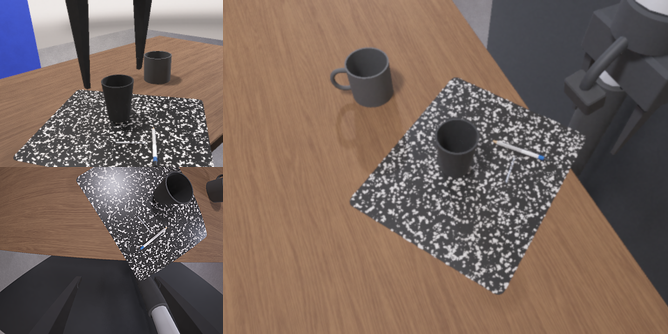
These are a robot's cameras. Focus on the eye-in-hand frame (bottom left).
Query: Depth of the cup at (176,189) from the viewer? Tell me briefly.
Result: It's 0.213 m away.
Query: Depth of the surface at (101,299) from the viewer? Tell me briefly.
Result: It's 0.562 m away.
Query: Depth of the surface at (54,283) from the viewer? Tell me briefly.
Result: It's 0.649 m away.
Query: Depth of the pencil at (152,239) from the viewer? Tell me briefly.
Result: It's 0.287 m away.
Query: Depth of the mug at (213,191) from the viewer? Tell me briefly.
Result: It's 0.206 m away.
